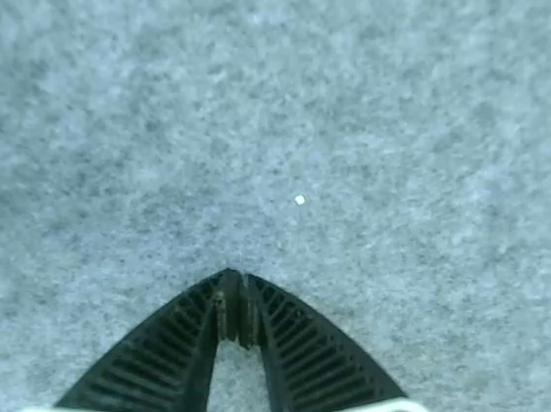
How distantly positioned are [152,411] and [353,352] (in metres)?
0.041

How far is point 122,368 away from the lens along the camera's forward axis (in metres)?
0.090

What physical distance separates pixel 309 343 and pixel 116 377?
40mm

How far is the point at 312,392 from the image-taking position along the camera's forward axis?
0.283 ft

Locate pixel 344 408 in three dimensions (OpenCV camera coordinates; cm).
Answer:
(1.3, 3.8, 8.3)

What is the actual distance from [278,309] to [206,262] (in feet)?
0.175

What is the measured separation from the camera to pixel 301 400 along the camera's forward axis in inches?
3.34

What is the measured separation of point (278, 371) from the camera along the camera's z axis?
9.2cm

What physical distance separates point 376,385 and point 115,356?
0.174 ft

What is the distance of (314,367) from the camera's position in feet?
0.301

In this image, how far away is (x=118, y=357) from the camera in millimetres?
92

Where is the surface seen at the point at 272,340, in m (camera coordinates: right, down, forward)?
(-0.001, 0.030, 0.100)

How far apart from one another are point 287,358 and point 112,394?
3.5 centimetres

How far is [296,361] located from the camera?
9.4 cm

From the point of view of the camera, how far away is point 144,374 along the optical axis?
0.293 ft

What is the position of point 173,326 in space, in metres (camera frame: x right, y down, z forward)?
(-0.023, 0.027, 0.101)

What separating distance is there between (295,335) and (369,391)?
0.068 ft

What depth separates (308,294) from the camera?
156mm
